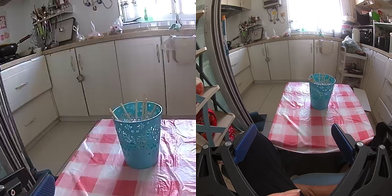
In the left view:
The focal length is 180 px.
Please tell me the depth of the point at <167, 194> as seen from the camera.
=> Looks like 13.8 inches.
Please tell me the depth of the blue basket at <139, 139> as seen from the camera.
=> Looks like 16.5 inches.
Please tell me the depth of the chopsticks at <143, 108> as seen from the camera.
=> Looks like 19.8 inches.
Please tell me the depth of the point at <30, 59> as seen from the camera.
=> Looks like 59.2 inches.
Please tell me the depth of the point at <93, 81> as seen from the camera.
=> Looks like 62.5 inches.
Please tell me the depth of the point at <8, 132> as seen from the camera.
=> Looks like 23.6 inches.
